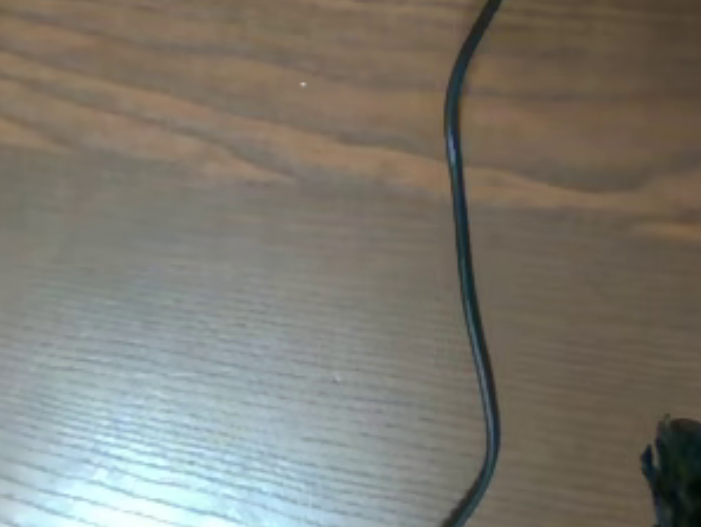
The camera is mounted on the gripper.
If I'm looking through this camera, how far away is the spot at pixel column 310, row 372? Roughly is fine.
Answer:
Roughly 13 in.
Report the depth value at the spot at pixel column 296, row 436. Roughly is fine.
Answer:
Roughly 13 in.
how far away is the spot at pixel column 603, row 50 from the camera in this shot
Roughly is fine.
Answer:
Roughly 13 in.
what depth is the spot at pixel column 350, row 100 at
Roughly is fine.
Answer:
Roughly 13 in.
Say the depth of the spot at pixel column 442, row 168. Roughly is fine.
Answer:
Roughly 13 in.
